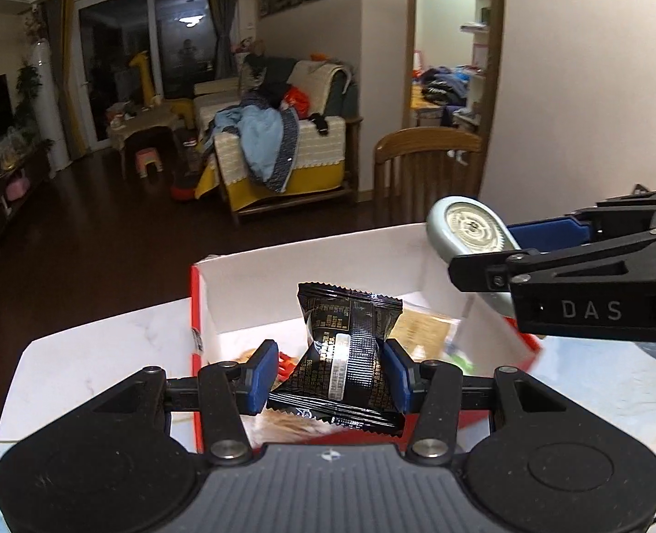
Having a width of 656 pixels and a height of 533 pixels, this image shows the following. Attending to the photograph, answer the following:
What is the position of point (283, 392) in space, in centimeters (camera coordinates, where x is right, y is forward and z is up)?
(-1.7, 12.7, -4.9)

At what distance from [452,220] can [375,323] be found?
0.240 feet

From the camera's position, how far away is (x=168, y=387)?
0.085 metres

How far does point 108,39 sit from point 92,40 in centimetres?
23.7

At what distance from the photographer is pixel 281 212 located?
6.716 ft

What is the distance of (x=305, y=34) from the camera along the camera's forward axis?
2236mm

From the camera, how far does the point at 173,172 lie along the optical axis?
2.485m

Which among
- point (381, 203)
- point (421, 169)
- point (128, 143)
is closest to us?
point (381, 203)

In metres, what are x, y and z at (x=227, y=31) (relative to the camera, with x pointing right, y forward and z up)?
(-1.269, 3.452, 2.952)

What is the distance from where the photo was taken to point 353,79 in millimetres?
1768

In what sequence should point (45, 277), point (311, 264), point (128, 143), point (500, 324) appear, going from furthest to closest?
point (128, 143), point (45, 277), point (311, 264), point (500, 324)

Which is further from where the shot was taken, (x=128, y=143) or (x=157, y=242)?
(x=128, y=143)

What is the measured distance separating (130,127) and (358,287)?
10.242 feet

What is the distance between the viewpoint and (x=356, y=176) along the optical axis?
2008mm

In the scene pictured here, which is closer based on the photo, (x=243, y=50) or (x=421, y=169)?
(x=421, y=169)

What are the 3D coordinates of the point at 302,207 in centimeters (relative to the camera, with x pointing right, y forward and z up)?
(-15.4, 207.8, 35.8)

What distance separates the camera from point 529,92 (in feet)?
2.694

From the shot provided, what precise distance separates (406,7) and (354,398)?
2133mm

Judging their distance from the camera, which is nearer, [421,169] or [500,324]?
[500,324]

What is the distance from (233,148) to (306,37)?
138.2 cm

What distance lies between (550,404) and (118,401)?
0.364 ft

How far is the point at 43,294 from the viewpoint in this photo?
1.490 metres

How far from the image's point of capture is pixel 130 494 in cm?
4.1
